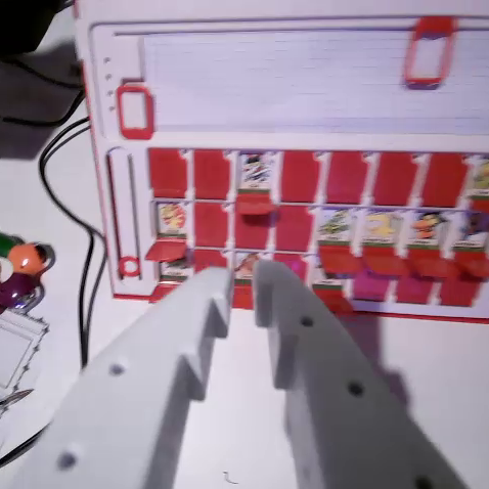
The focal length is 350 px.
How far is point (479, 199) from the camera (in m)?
0.242
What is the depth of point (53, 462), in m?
0.048
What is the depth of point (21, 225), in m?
0.354
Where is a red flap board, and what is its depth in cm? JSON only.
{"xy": [167, 164], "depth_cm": 25.5}
